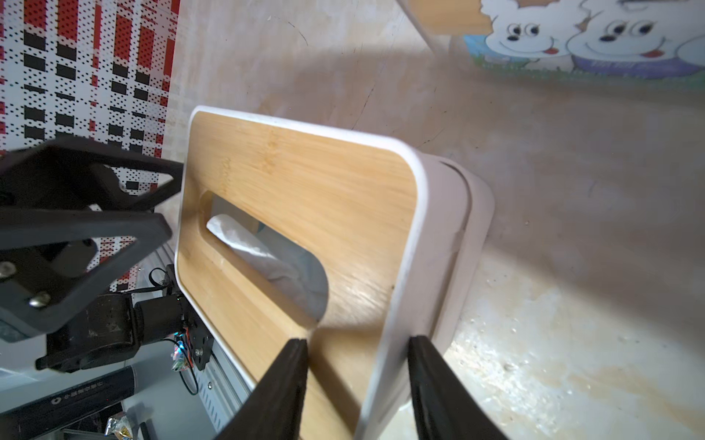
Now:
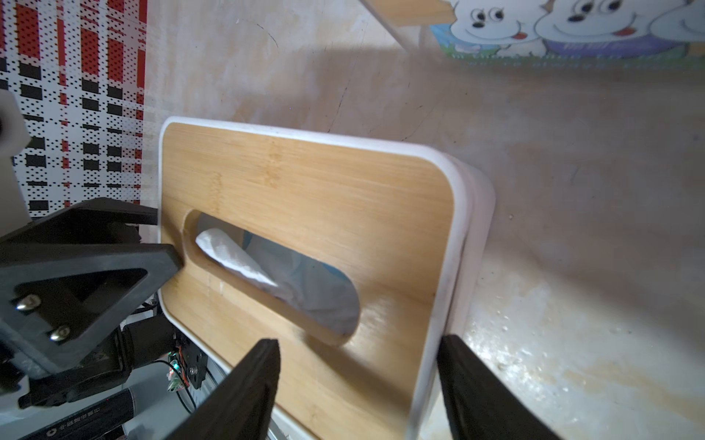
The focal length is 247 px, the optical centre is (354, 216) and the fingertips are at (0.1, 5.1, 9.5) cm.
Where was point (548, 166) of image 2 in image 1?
[566, 177]
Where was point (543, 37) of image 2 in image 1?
[573, 54]
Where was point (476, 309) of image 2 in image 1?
[485, 310]
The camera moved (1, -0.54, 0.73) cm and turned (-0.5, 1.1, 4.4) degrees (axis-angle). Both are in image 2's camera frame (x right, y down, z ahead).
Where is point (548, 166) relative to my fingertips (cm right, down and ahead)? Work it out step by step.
Same point in image 1: (566, 177)
Lens distortion: small
With the camera's turn undone = (566, 177) rotated by (0.5, -1.1, -4.4) degrees = (555, 160)
Disparity in x = 555 - 548 = 7 px, too small to triangulate
Estimated depth ≈ 12.7 cm
Right of the camera ≈ 10.0 cm
Down from the camera ≈ -2.4 cm
From the fingertips = (right, down, depth) - fingertips = (10.0, -2.4, 12.7) - (0.1, 5.1, 9.5) = (9.9, -7.5, 3.2) cm
Between the fingers? no
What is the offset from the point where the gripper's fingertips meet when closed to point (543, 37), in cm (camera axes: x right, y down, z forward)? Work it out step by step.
Same point in image 1: (573, 54)
Lens distortion: small
With the camera's turn undone = (573, 54) rotated by (0.5, -1.1, -4.4) degrees = (553, 38)
Disparity in x = 553 - 543 = 10 px
Pixels from centre = 553 - 354 = 199 px
Depth = (focal length · move right - pixels from centre · move ahead) / disparity = (247 · 1 - 199 · 0.73) / 10 = (247 - 145.27) / 10 = 101.73 / 10 = 10.2 cm
Right of the camera ≈ 7.8 cm
Down from the camera ≈ -6.9 cm
From the fingertips = (right, down, depth) - fingertips = (7.8, -6.9, 10.2) - (0.1, 5.1, 9.5) = (7.7, -12.0, 0.7) cm
Between the fingers? no
